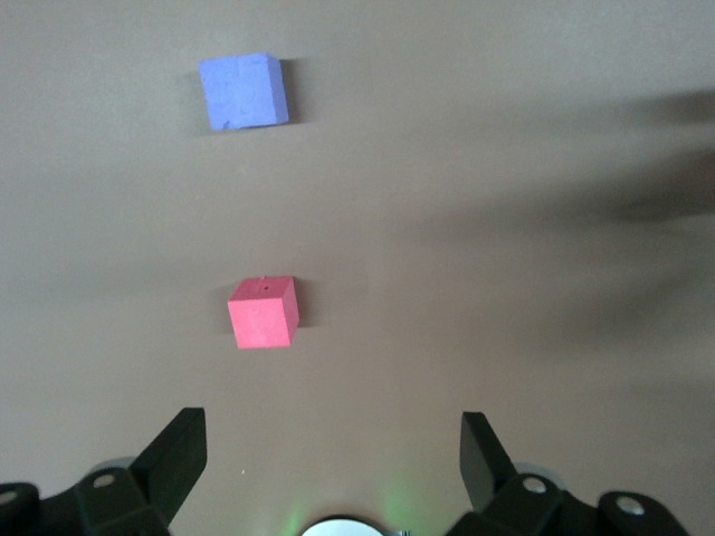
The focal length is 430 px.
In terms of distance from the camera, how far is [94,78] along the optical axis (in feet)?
1.43

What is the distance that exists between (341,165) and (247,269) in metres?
0.16

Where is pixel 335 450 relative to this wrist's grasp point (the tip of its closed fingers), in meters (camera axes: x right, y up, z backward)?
(-0.025, -0.188, -0.442)

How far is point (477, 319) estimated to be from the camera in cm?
52.1

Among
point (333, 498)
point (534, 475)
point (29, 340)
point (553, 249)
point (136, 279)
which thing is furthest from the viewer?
point (333, 498)

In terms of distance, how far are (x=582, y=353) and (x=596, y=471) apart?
0.20 meters

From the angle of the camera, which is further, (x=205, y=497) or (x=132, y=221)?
(x=205, y=497)

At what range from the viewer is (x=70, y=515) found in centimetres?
9.9

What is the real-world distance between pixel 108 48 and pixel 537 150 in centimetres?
44.3

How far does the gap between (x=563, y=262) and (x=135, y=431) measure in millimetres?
609

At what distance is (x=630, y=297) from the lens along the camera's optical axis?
50.2 cm

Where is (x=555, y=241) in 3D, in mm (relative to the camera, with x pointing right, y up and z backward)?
(217, 35, -480)

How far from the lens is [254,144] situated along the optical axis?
1.491ft

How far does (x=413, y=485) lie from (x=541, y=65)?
0.56m

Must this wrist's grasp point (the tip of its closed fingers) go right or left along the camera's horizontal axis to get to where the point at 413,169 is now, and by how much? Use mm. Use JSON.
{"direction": "right", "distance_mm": 66}

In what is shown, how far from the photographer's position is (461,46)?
413 millimetres

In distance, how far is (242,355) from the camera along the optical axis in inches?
21.76

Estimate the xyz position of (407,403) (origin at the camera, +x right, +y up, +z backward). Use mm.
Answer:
(61, -173, -570)

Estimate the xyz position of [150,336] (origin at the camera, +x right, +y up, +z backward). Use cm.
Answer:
(-26.8, -8.1, -54.7)

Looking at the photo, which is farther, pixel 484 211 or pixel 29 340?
pixel 29 340

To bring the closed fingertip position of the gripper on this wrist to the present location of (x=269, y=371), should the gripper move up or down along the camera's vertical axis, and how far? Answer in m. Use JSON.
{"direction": "down", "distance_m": 0.065}

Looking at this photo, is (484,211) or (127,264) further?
(127,264)

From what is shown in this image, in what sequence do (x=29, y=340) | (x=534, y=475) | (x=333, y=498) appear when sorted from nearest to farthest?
1. (x=534, y=475)
2. (x=29, y=340)
3. (x=333, y=498)

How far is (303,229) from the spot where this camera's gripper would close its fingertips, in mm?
345

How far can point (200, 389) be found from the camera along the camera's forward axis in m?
0.58

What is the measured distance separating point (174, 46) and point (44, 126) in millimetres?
171

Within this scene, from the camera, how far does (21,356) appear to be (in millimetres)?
566
